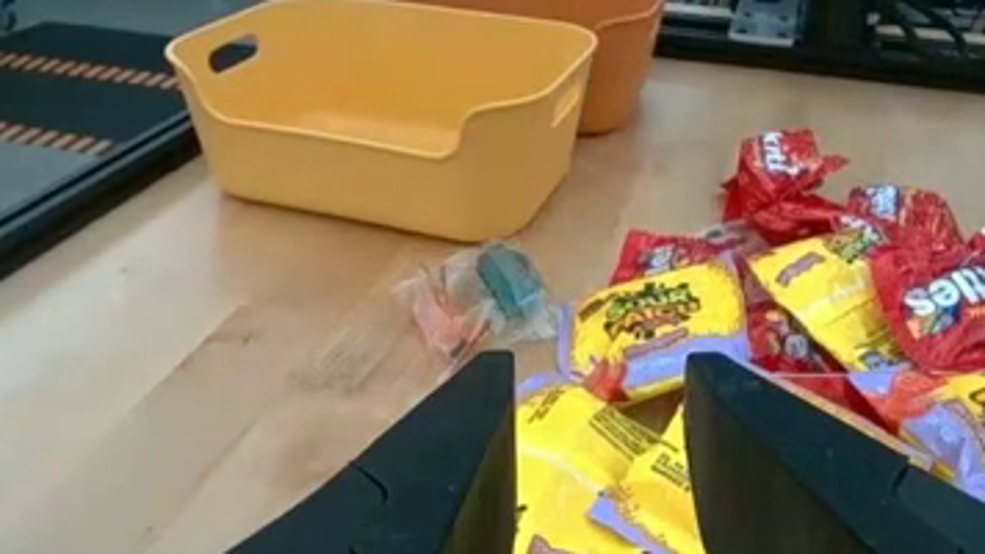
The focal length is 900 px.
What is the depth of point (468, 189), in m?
0.421
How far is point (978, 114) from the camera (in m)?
0.632
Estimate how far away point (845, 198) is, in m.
0.506
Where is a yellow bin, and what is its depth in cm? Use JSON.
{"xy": [380, 112], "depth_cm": 56.4}
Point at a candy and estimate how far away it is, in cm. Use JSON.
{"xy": [670, 314], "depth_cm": 34.6}
